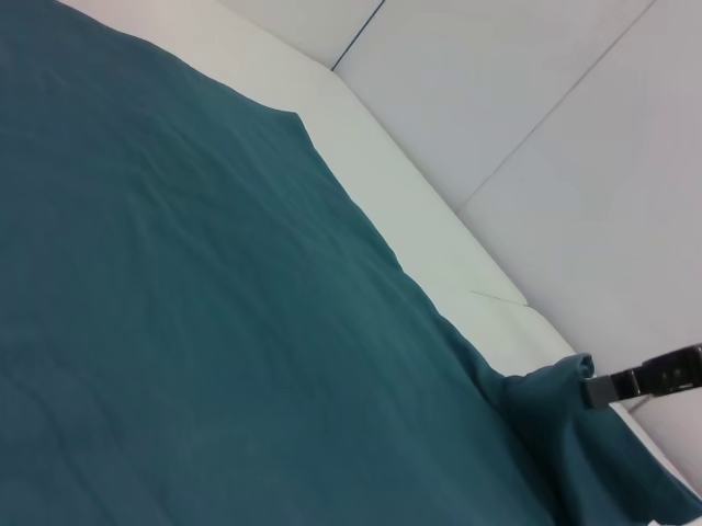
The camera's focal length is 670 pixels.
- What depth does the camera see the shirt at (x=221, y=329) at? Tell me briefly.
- 38.4 cm.
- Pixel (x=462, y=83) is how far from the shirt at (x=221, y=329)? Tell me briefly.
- It's about 75.4 cm.
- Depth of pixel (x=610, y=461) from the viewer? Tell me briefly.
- 50.0 cm or so.
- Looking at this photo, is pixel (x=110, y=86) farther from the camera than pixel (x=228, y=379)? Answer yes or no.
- Yes
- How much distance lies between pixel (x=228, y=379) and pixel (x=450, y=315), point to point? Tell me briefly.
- Around 35.4 cm.
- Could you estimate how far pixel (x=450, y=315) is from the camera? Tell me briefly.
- It's 66.7 cm away.
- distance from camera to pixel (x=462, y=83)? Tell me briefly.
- 102.1 cm from the camera.
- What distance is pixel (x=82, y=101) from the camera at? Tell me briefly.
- About 47.8 cm.
